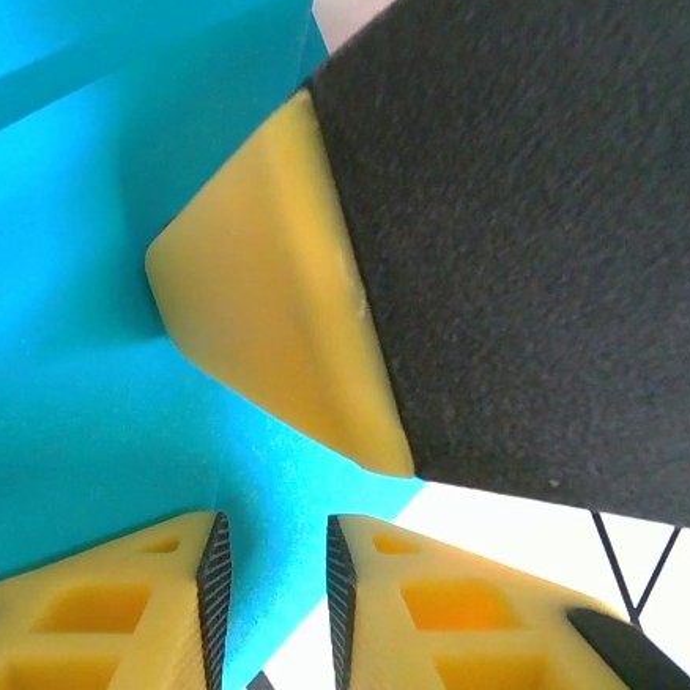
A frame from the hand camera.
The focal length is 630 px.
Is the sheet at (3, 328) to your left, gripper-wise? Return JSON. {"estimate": true}
